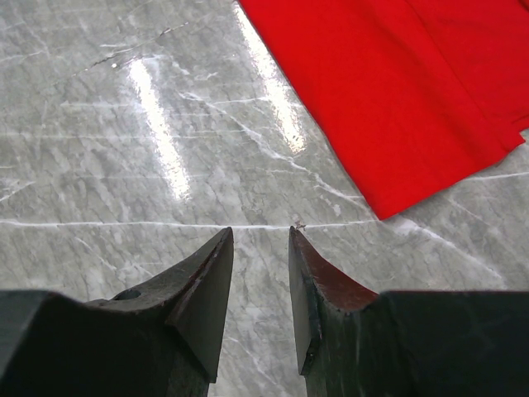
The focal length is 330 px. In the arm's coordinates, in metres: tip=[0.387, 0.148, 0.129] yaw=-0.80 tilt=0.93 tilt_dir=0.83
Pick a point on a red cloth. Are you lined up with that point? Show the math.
Red cloth: at (414, 86)
Where the gripper would land if lowered straight down: (277, 227)
Offset right in the image ≈ 0.109 m
Offset up in the image ≈ 0.112 m
Image right, in the arm's axes = (cos(yaw), sin(yaw)) = (cos(-0.80), sin(-0.80)) = (0.697, -0.717)
Image up, in the arm's axes = (-sin(yaw), cos(yaw)) = (0.717, 0.697)
Move = offset right * image right + offset up * image up = 0.109 * (0.697, -0.717) + 0.112 * (0.717, 0.697) = (0.156, 0.000) m
Target = tip + move = (0.387, 0.148) + (0.156, 0.000) = (0.543, 0.148) m
Distance to move = sqrt(0.156^2 + 0.000^2) = 0.156 m
Lined up (within 0.02 m)? 0.156 >= 0.02, so no
